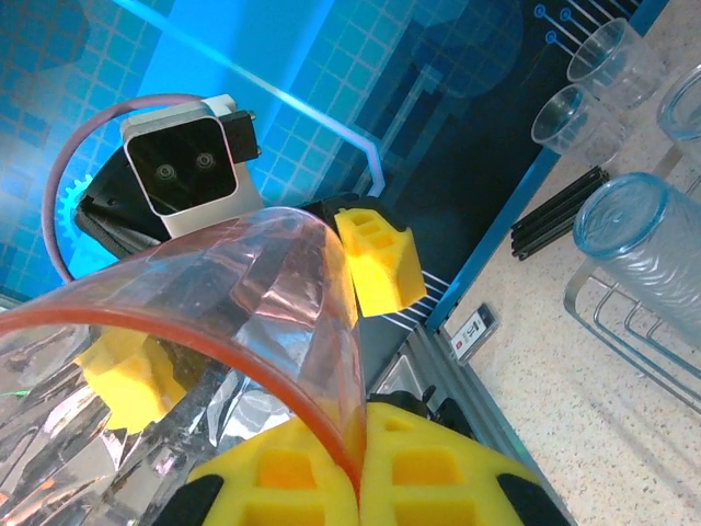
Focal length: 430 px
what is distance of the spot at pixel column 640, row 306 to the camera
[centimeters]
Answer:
42.3 centimeters
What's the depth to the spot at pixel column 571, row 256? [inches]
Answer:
21.4 inches
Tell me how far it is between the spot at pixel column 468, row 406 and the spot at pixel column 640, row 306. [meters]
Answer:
0.247 meters
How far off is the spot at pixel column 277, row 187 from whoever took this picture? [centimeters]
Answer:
69.8 centimeters
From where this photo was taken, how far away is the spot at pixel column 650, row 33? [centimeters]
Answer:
60.2 centimeters
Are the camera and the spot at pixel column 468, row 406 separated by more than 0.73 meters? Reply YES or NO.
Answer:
NO
